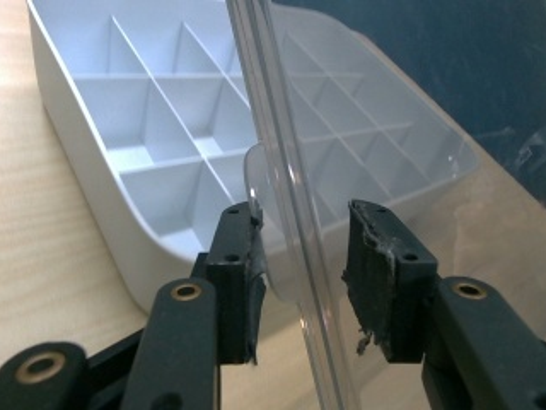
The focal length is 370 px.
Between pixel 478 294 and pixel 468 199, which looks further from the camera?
pixel 468 199

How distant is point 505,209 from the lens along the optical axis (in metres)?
0.222

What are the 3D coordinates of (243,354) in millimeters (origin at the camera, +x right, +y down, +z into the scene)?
(-6, 31, 76)

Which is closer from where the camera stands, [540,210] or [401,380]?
[401,380]

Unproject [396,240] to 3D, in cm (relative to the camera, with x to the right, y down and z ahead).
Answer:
(2.7, 0.8, 8.2)

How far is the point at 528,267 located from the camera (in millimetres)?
218

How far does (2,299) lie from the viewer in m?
0.184

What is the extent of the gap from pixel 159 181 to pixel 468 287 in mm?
177

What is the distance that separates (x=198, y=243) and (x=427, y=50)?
6.91 inches

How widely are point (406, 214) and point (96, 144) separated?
15.1 cm

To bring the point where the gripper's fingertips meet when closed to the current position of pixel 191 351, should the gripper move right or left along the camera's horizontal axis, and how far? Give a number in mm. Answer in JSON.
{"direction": "left", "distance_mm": 22}

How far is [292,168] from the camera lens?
0.095m

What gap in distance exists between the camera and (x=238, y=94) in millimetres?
284

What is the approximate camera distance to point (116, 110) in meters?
0.255

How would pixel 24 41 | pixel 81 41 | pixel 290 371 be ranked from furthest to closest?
pixel 24 41
pixel 81 41
pixel 290 371

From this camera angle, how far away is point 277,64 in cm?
9.8

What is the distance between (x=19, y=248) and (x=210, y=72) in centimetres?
18.6

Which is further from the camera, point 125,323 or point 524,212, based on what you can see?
point 524,212

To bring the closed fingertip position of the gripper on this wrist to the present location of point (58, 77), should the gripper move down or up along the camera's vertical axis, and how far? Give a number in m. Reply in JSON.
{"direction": "up", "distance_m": 0.077}

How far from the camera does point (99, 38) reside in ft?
0.937

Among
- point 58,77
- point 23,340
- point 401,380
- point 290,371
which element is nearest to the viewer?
point 401,380

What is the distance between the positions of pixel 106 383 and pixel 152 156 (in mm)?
231

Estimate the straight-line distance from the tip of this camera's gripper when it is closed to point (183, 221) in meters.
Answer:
0.153

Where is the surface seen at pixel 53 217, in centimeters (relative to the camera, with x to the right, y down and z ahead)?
(-13.1, 0.8, 22.1)

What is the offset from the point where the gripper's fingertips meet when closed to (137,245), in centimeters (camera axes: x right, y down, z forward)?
(-7.2, 1.1, 5.6)

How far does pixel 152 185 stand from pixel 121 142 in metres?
0.083

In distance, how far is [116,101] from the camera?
25.0cm
